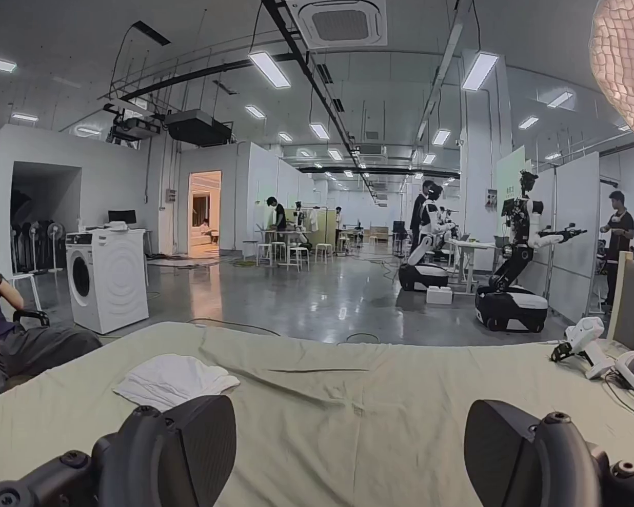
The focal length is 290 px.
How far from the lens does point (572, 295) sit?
2.21 metres

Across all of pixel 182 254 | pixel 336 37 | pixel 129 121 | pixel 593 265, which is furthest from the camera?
pixel 182 254

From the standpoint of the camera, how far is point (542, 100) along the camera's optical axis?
4730 millimetres

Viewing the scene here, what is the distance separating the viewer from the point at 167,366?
0.66 metres

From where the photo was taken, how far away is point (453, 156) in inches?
251.55

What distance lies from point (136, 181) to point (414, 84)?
23.067 ft

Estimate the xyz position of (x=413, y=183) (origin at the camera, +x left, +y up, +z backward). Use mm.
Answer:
(-2238, 1688, -6472)

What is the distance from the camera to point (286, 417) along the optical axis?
1.780 ft

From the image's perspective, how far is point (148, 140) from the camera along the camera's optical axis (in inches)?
255.41

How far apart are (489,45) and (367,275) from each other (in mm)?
5233

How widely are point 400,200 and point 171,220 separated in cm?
578.7

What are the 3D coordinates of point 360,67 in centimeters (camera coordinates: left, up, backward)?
(-85.8, 427.0, -575.0)

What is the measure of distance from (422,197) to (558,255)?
84.07 inches

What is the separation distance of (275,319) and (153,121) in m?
6.36

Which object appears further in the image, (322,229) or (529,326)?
(322,229)

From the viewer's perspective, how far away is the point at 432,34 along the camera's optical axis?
13.581 ft

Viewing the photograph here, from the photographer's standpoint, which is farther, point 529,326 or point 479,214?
point 479,214

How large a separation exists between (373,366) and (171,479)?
0.80 metres

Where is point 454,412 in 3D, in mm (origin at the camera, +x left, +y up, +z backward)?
(-296, -350, -523)

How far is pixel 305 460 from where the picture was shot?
1.360 ft

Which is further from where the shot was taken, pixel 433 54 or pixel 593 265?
pixel 433 54

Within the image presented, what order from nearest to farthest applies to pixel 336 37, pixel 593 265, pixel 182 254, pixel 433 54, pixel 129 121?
pixel 593 265 < pixel 336 37 < pixel 433 54 < pixel 129 121 < pixel 182 254

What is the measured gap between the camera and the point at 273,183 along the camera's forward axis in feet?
24.39
